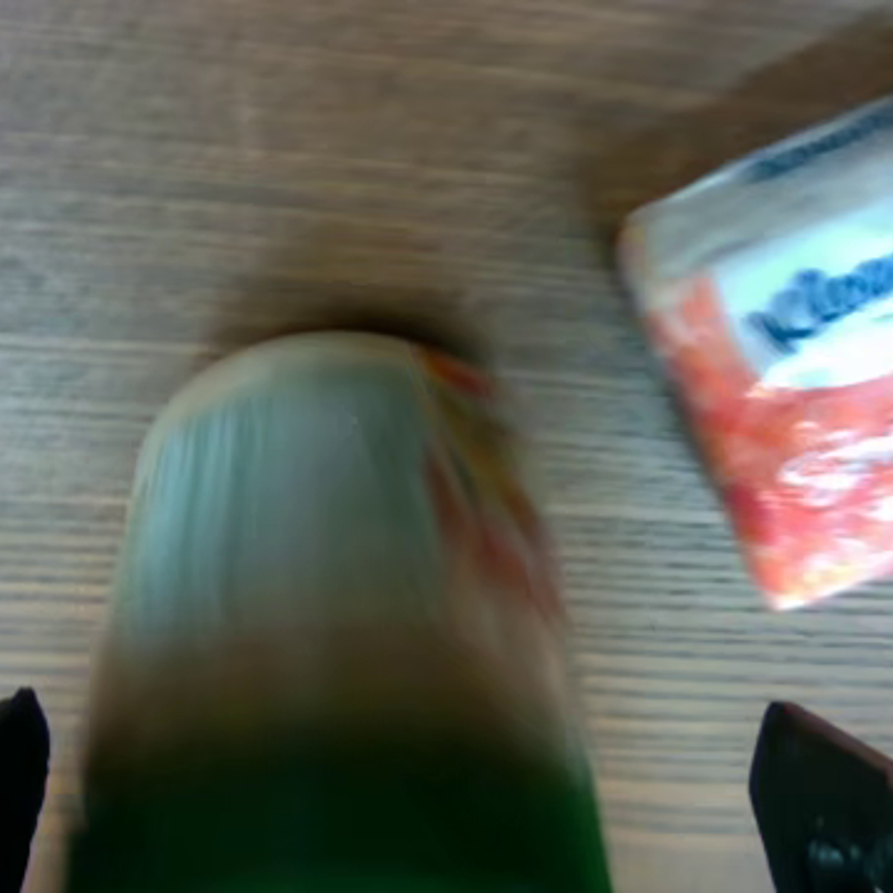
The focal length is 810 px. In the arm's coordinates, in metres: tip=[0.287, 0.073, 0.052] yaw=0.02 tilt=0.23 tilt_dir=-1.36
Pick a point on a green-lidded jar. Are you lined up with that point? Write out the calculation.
Green-lidded jar: pixel (333, 470)
Going straight down, the gripper lands at: (384, 420)
Offset right in the image ≈ -0.008 m
Offset up in the image ≈ 0.021 m (measured parallel to the ground, though from here the point appears below the landing spot)
Image right, in the arm's axes = (cos(yaw), sin(yaw)) = (cos(0.02), sin(0.02)) = (1.000, 0.020)
Image up, in the arm's axes = (-sin(yaw), cos(yaw)) = (-0.020, 1.000)
Move = offset right * image right + offset up * image up = -0.008 * (1.000, 0.020) + 0.021 * (-0.020, 1.000) = (-0.008, 0.021) m
Goal = tip + move = (0.287, 0.073) + (-0.008, 0.021) = (0.279, 0.094) m
Length of the move = sqrt((-0.008)^2 + 0.021^2) = 0.022 m
Lined up (within 0.02 m)? 0.022 >= 0.02, so no
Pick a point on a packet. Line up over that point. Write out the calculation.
Packet: pixel (871, 276)
Going straight down, the gripper lands at: (384, 420)
Offset right in the image ≈ 0.059 m
Offset up in the image ≈ 0.042 m
Image right, in the arm's axes = (cos(yaw), sin(yaw)) = (cos(0.02), sin(0.02)) = (1.000, 0.020)
Image up, in the arm's axes = (-sin(yaw), cos(yaw)) = (-0.020, 1.000)
Move = offset right * image right + offset up * image up = 0.059 * (1.000, 0.020) + 0.042 * (-0.020, 1.000) = (0.058, 0.043) m
Goal = tip + move = (0.287, 0.073) + (0.058, 0.043) = (0.345, 0.116) m
Length of the move = sqrt(0.058^2 + 0.043^2) = 0.072 m
Lined up already (within 0.02 m)? 0.072 >= 0.02, so no
